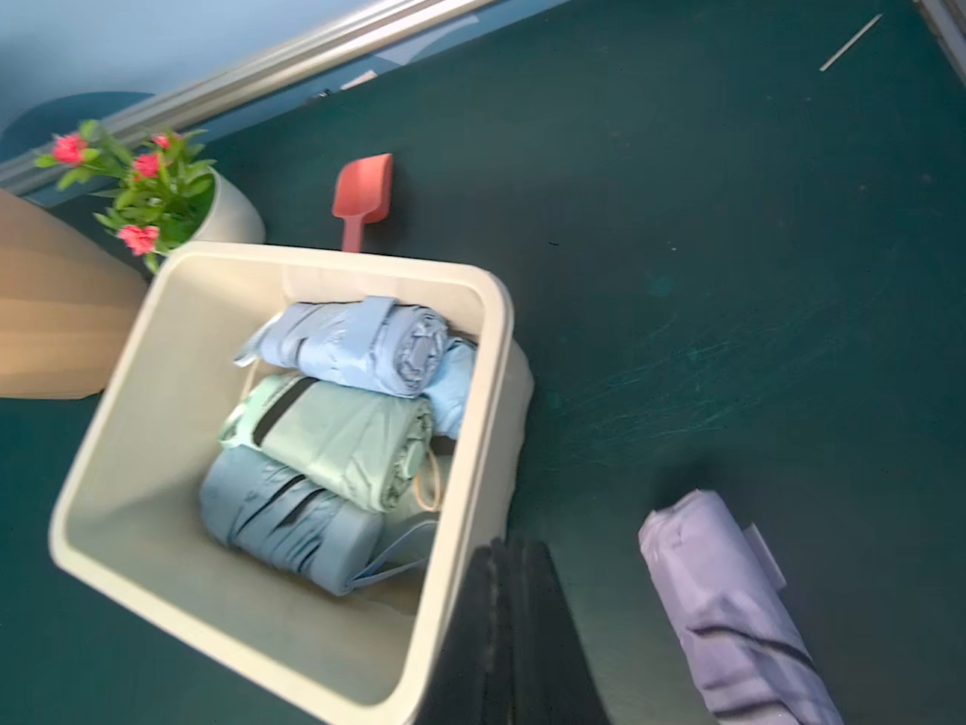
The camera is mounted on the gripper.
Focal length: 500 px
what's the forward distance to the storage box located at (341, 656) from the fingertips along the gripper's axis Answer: The approach depth from the fingertips to the storage box located at (341, 656) is about 10.5 centimetres.
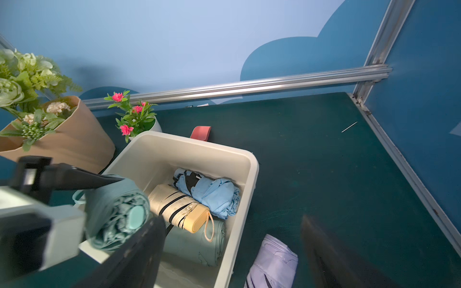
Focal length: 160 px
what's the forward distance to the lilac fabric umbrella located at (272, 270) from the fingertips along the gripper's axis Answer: The approach depth from the fingertips to the lilac fabric umbrella located at (272, 270) is about 8.7 centimetres.
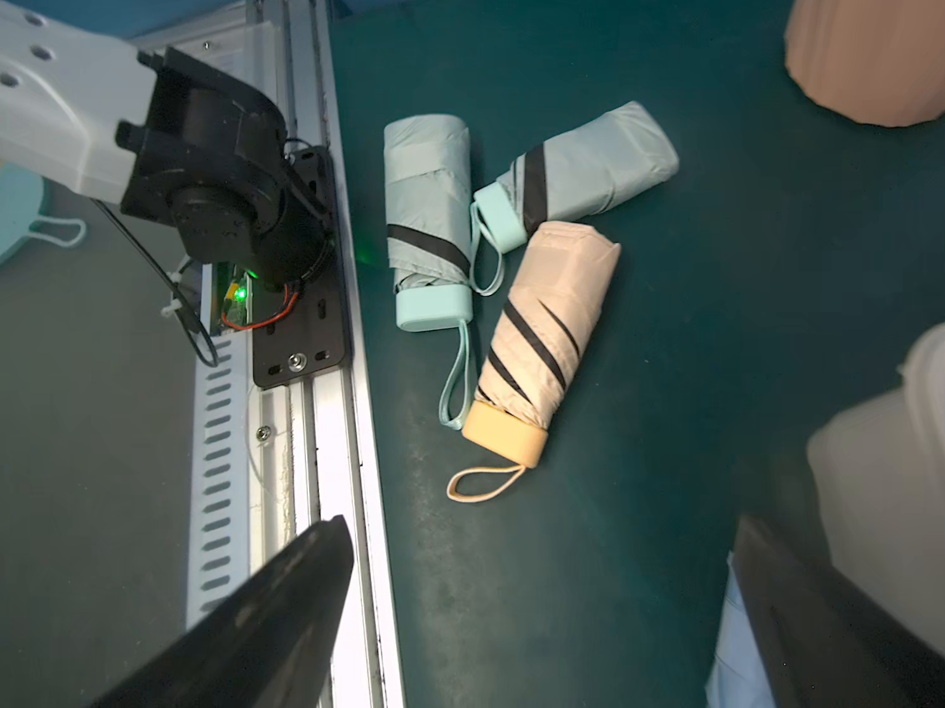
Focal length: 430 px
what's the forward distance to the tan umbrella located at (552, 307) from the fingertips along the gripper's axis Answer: The approach depth from the fingertips to the tan umbrella located at (552, 307) is about 19.4 centimetres.
